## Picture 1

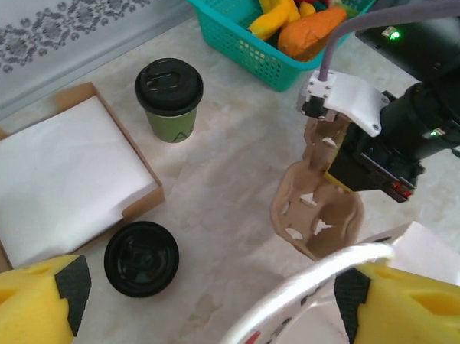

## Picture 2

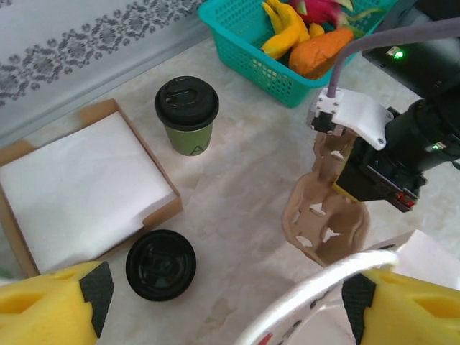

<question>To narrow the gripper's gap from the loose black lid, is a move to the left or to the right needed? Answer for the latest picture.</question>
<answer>left</answer>
